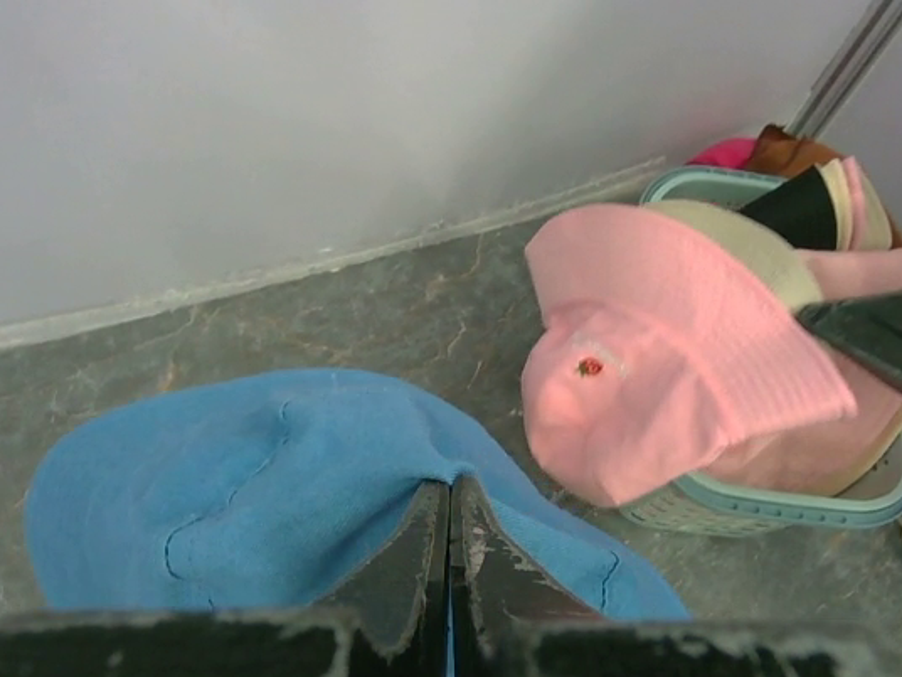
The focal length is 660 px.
The z-distance from the camera to the pink hat seen at (670, 361) is four hundred eleven millimetres.
The pink hat seen at (670, 361) measures one hundred seventy millimetres across.
The blue hat seen at (243, 492) is at a depth of one hundred sixty-four millimetres.
